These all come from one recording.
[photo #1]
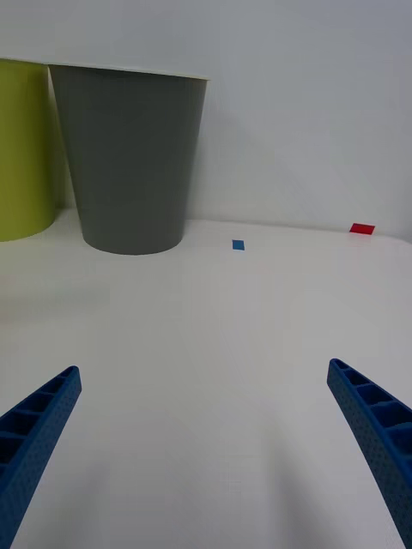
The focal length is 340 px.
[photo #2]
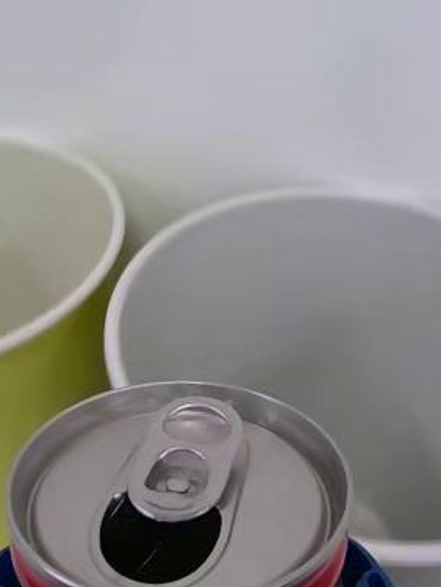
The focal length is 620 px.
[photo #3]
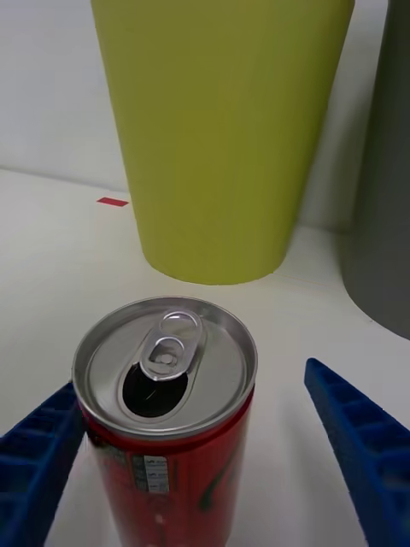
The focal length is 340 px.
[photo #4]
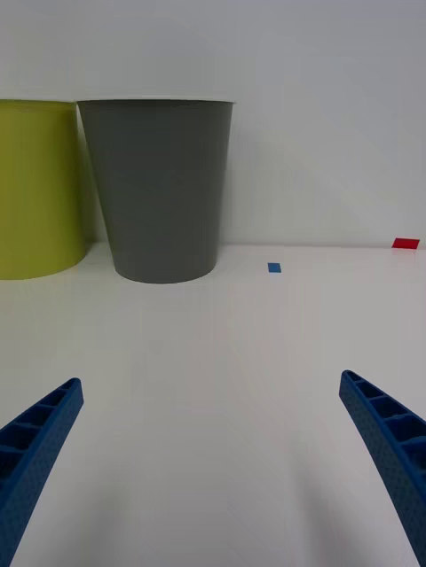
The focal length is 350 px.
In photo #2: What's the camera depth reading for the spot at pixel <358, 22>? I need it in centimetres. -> 28.2
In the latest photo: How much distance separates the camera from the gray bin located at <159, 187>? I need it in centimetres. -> 41.4
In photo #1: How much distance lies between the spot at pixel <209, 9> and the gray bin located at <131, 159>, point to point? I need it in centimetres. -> 26.4
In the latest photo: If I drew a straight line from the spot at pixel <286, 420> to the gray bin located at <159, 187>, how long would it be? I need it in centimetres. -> 29.0
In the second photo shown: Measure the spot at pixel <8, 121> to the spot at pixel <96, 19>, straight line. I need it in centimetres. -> 8.3
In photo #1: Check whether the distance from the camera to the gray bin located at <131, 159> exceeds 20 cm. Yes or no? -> yes
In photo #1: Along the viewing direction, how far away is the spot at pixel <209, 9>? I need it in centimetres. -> 47.0
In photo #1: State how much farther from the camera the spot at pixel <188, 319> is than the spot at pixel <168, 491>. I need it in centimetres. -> 15.7
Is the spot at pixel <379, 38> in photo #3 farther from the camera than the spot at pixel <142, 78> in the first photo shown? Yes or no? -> no
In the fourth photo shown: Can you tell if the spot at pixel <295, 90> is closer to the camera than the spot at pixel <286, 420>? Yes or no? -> no
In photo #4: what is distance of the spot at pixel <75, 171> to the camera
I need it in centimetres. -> 50.4
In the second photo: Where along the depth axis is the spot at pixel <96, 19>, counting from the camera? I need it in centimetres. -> 30.0
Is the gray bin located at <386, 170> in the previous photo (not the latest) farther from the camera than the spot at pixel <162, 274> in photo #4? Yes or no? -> no
